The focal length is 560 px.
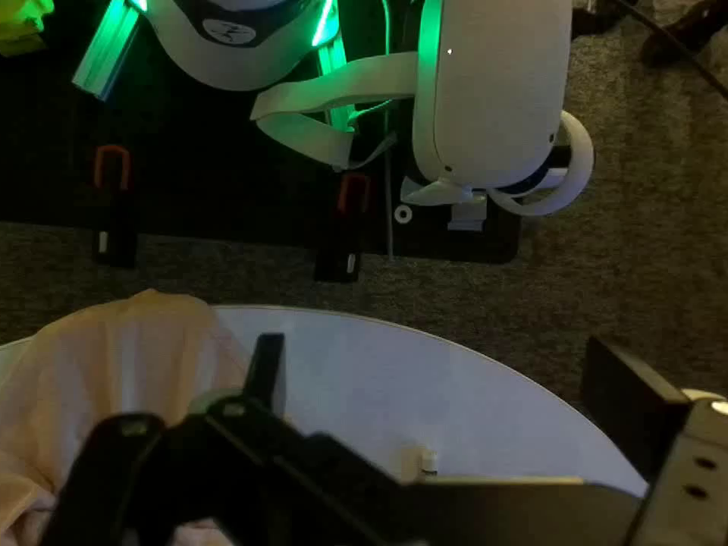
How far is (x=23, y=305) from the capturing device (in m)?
1.131

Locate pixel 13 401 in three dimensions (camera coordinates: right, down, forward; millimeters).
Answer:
(-340, 125, 521)

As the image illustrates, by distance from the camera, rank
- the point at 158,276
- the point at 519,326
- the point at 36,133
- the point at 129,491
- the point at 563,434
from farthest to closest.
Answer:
the point at 519,326 > the point at 158,276 > the point at 563,434 > the point at 36,133 > the point at 129,491

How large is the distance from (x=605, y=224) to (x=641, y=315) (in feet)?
0.849

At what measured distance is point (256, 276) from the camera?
1.246 metres

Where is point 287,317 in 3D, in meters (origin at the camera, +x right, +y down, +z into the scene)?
(-0.081, 0.047, 0.581)

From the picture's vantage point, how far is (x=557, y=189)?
493 mm

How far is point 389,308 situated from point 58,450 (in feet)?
2.874

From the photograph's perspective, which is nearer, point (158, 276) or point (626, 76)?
point (158, 276)

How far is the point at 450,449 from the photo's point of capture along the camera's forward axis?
0.635 m

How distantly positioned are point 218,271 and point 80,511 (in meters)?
1.177

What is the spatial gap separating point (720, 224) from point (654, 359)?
396 mm

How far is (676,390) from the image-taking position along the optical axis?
0.423 feet

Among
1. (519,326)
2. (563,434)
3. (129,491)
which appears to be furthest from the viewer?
(519,326)

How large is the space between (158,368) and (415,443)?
0.290 metres

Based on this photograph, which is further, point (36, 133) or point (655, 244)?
point (655, 244)

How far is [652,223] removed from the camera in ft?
4.822

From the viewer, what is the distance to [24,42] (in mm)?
511

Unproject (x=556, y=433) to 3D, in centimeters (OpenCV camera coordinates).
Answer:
(22.4, 18.8, 66.4)

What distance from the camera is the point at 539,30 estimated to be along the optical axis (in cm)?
33.3

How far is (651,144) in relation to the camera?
4.769ft

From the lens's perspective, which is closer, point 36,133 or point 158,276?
point 36,133

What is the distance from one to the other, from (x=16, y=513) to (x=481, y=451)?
48.5 cm
